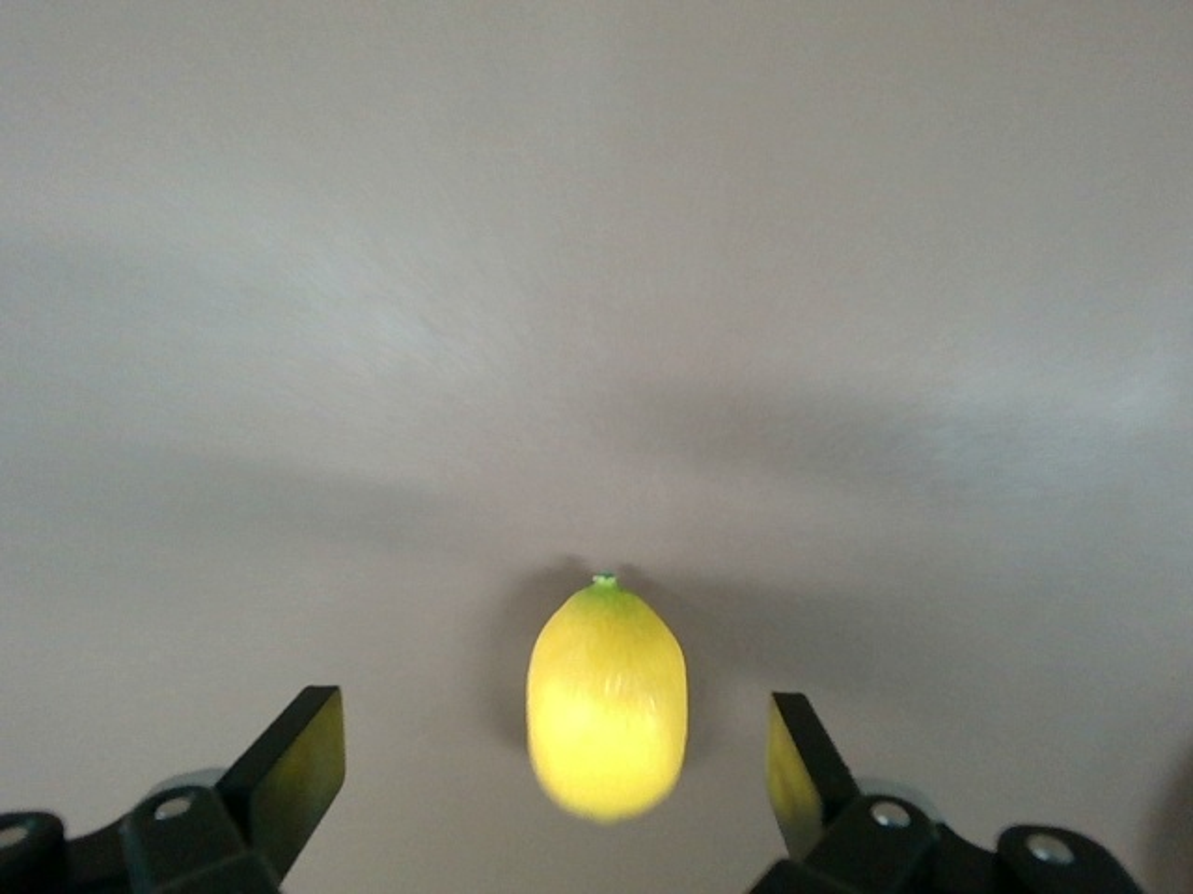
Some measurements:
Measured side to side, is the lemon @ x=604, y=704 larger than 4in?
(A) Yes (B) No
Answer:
B
